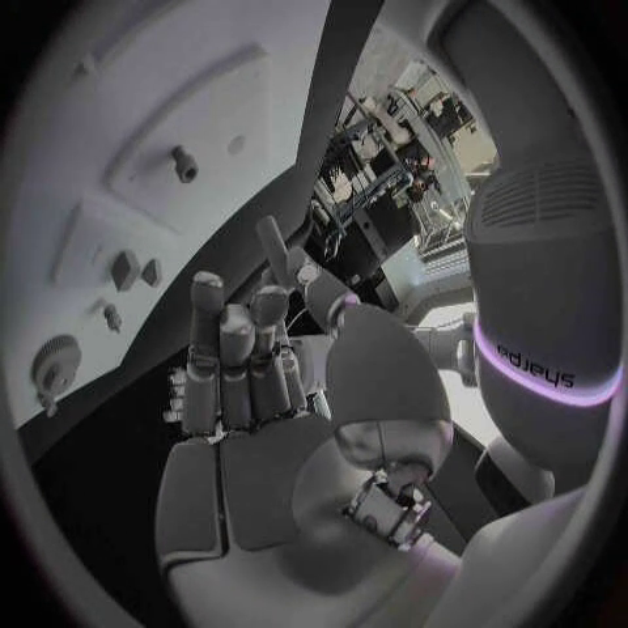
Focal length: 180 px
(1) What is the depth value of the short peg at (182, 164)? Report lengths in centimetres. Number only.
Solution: 7.4
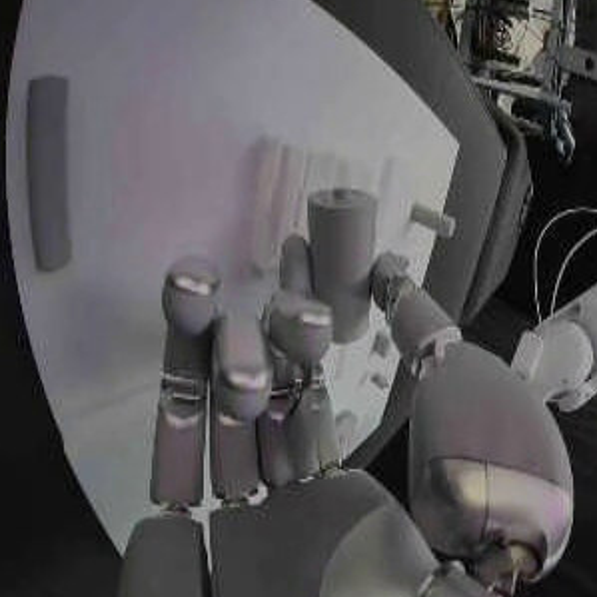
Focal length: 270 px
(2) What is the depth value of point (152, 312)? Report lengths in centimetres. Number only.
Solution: 12.5
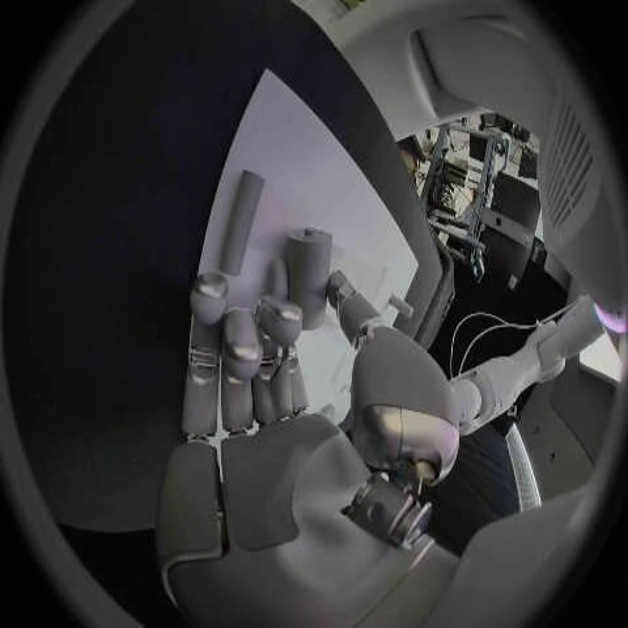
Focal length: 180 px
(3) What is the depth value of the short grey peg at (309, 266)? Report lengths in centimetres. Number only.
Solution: 12.5
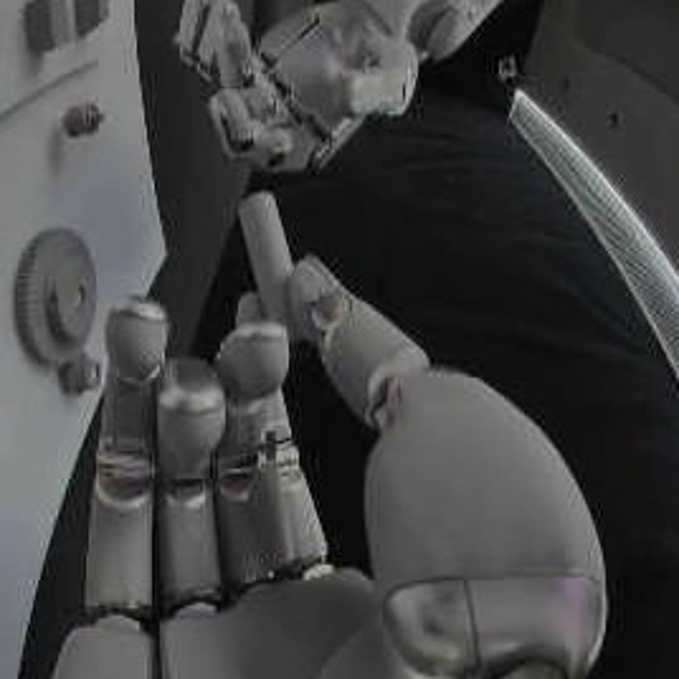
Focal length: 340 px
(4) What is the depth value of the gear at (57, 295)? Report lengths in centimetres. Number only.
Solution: 14.0
